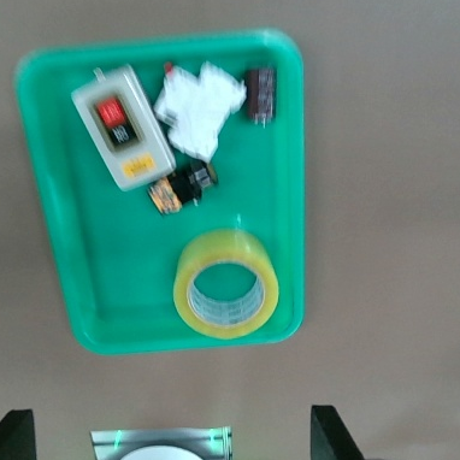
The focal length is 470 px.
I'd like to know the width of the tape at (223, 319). 10.7 centimetres.
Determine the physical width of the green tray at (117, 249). 26.6 centimetres.
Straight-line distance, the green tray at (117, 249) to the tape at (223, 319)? 14.1 centimetres.
